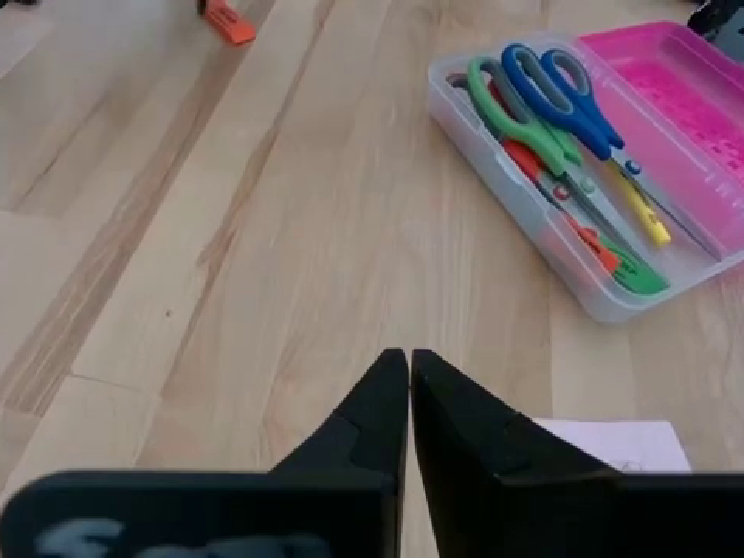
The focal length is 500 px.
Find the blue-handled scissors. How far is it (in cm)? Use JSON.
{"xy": [560, 98], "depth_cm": 33.0}
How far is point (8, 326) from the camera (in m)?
0.240
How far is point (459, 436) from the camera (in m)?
0.069
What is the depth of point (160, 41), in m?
0.373
